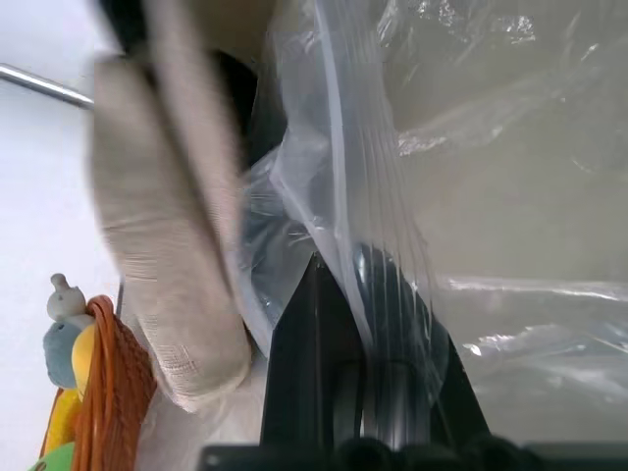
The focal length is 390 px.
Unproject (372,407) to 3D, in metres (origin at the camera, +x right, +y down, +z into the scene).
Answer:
(0.010, 0.030, 0.067)

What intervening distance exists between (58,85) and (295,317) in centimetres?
117.8

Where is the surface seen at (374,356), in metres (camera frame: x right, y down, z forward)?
(0.011, 0.021, 0.067)

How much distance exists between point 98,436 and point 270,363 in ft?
0.943

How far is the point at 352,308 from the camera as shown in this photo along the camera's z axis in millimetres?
71

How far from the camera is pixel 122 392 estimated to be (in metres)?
0.315

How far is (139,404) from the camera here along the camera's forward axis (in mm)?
324

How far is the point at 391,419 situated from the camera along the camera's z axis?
0.066 metres

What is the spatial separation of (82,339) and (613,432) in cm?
35.7

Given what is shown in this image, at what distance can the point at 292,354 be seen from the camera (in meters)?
0.064

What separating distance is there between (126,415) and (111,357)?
0.158 ft

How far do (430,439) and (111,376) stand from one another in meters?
0.318

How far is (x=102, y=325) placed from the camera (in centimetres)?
33.9

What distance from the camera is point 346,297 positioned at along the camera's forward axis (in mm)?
72

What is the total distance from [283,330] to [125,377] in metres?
0.319

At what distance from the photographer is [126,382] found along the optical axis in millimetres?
324

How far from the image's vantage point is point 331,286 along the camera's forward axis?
73mm

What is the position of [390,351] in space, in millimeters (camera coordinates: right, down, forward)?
(13, 20, 67)
